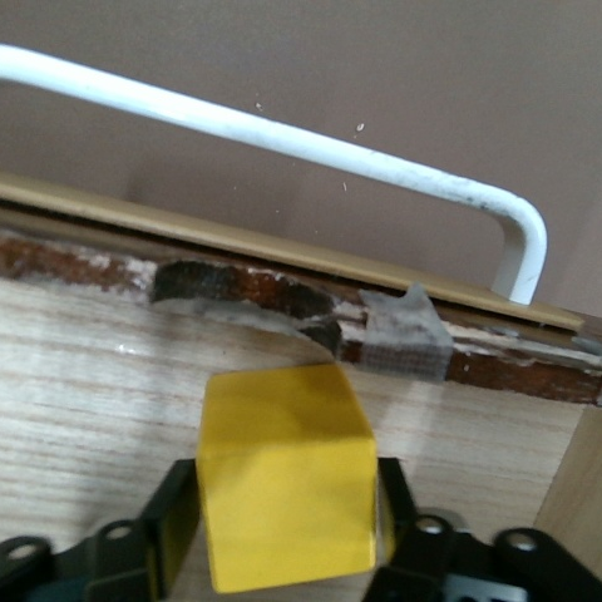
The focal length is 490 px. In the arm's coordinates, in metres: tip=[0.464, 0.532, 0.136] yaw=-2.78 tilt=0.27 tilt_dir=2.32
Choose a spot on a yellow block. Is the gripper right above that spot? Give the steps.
Yellow block: pixel (285, 482)
Spot straight below the gripper: (287, 479)
Error right in the image ≈ -0.001 m
Error up in the image ≈ 0.023 m
Image right, in the arm's axes = (cos(yaw), sin(yaw)) = (cos(-2.78), sin(-2.78)) = (-0.935, -0.354)
Image up, in the arm's axes = (-sin(yaw), cos(yaw)) = (0.354, -0.935)
Move = error right × image right + error up × image up = -0.001 × (-0.935, -0.354) + 0.023 × (0.354, -0.935) = (0.009, -0.021) m
Goal = tip + move = (0.464, 0.532) + (0.009, -0.021) = (0.473, 0.511) m
Length of the move = √(0.009² + (-0.021)²) = 0.023 m
Lined up (within 0.02 m)? 0.023 ≥ 0.02, so no
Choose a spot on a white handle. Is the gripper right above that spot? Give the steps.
White handle: pixel (242, 119)
Spot straight below the gripper: (287, 479)
Error right in the image ≈ -0.007 m
Error up in the image ≈ 0.114 m
Image right, in the arm's axes = (cos(yaw), sin(yaw)) = (cos(-2.78), sin(-2.78)) = (-0.935, -0.354)
Image up, in the arm's axes = (-sin(yaw), cos(yaw)) = (0.354, -0.935)
Move = error right × image right + error up × image up = -0.007 × (-0.935, -0.354) + 0.114 × (0.354, -0.935) = (0.047, -0.104) m
Goal = tip + move = (0.464, 0.532) + (0.047, -0.104) = (0.511, 0.428) m
Length of the move = √(0.047² + (-0.104)²) = 0.114 m
Lined up (within 0.02 m)? 0.114 ≥ 0.02, so no
